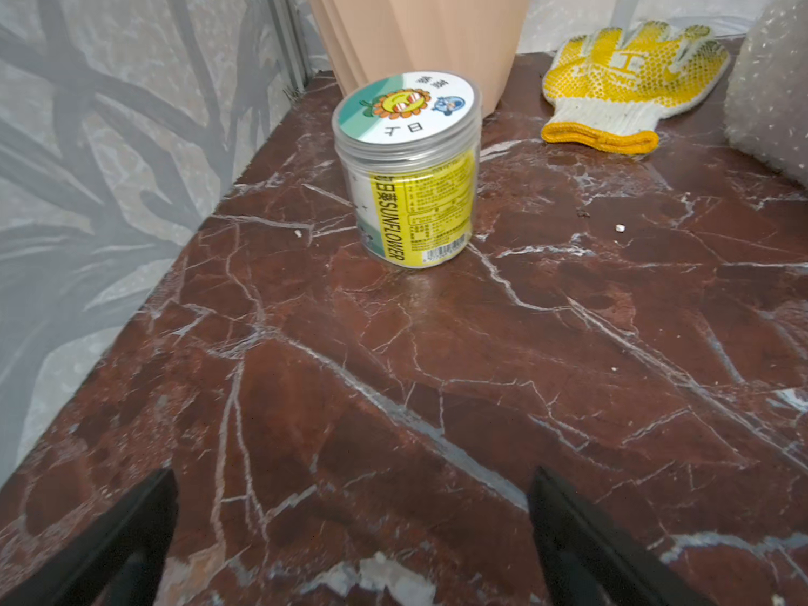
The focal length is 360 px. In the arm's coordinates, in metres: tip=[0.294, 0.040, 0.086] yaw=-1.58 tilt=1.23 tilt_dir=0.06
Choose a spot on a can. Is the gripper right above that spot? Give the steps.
Can: at (408, 170)
Spot straight below the gripper: (385, 544)
Gap right in the image ≈ 0.030 m
Gap up in the image ≈ 0.137 m
Image right, in the arm's axes = (cos(yaw), sin(yaw)) = (cos(-1.58), sin(-1.58)) = (-0.009, -1.000)
Image up, in the arm's axes = (-sin(yaw), cos(yaw)) = (1.000, -0.009)
Move = gap right × image right + gap up × image up = 0.030 × (-0.009, -1.000) + 0.137 × (1.000, -0.009) = (0.137, -0.031) m
New position = tip + move = (0.294, 0.040) + (0.137, -0.031) = (0.431, 0.009) m
Distance to move = √(0.137² + (-0.031)²) = 0.140 m
Lined up (within 0.02 m)? 0.140 ≥ 0.02, so no
